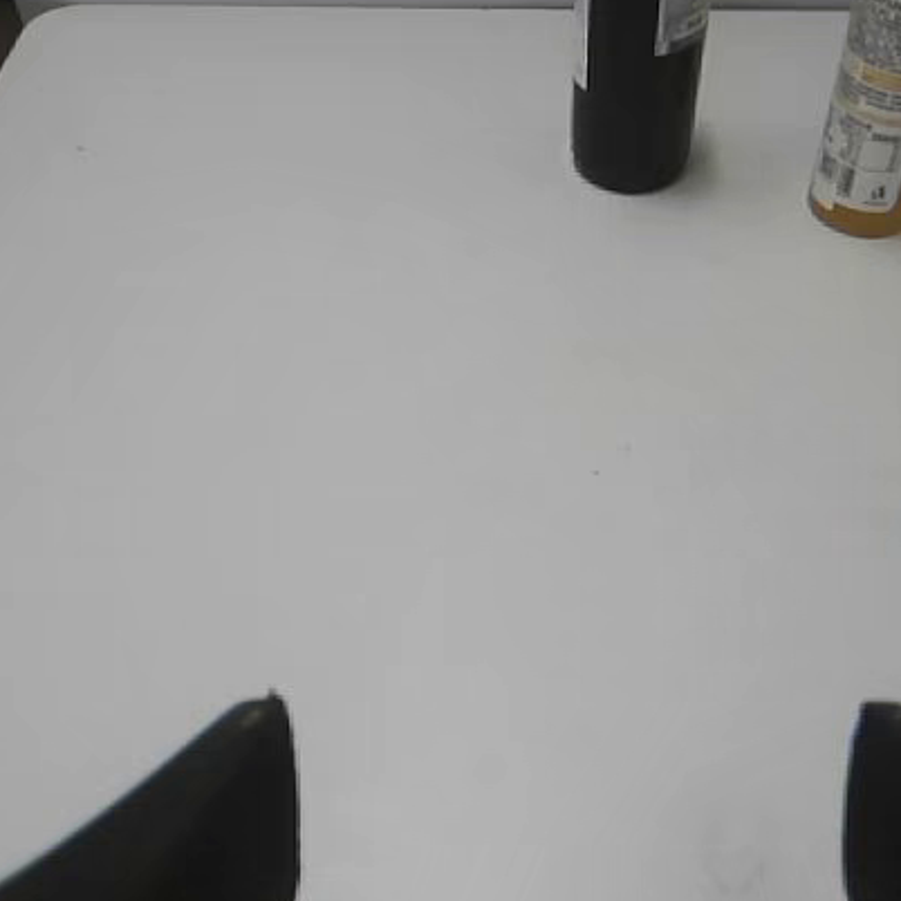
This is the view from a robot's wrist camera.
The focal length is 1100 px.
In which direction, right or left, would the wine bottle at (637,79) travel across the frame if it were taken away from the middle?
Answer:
right
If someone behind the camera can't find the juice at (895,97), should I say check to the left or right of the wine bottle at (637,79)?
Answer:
right
